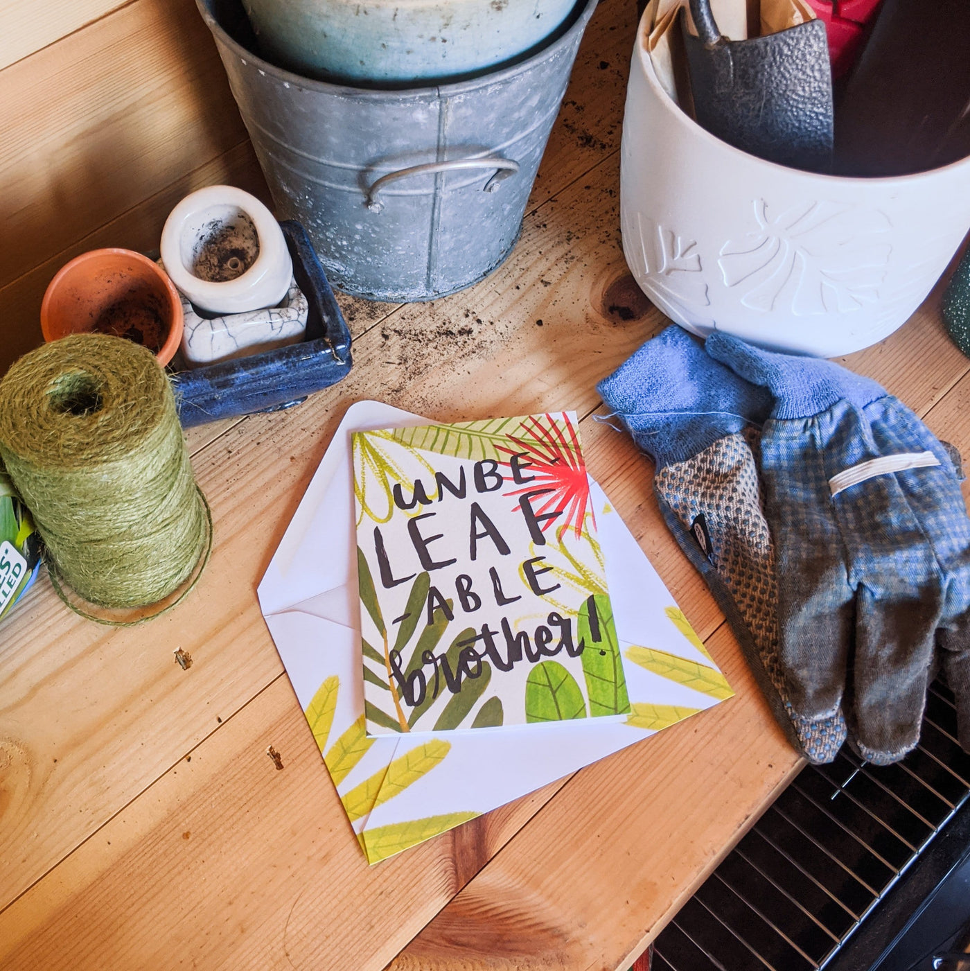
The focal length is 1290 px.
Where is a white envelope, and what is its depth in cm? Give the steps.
Position in the image: (476, 758)
Endpoints: (266, 622), (728, 696)
Size in the image = sqrt((728 - 266)**2 + (696 - 622)**2) = 468 px
Physical size ~ 19.8 cm
Distance = focal length * physical size / size in the image = 1290 * 19.8 / 468 = 54.6 cm
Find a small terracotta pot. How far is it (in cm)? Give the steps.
Position in the image: (115, 301)
Endpoints: (46, 288), (181, 314)
Size in the image = sqrt((181 - 46)**2 + (314 - 288)**2) = 137 px
Physical size ~ 5.8 cm
Distance = focal length * physical size / size in the image = 1290 * 5.8 / 137 = 54.6 cm
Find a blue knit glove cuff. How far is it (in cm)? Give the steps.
Position in the image: (795, 378)
Endpoints: (707, 351), (882, 397)
Size in the image = sqrt((882 - 707)**2 + (397 - 351)**2) = 181 px
Physical size ~ 8.1 cm
Distance = focal length * physical size / size in the image = 1290 * 8.1 / 181 = 57.7 cm
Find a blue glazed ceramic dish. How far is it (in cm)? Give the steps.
Position in the image: (278, 363)
Endpoints: (189, 427), (333, 297)
Size in the image = sqrt((333 - 189)**2 + (427 - 297)**2) = 194 px
Physical size ~ 8.5 cm
Distance = focal length * physical size / size in the image = 1290 * 8.5 / 194 = 56.5 cm
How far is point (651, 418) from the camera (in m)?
0.595
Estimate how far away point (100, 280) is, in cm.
54.8
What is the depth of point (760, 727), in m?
0.545
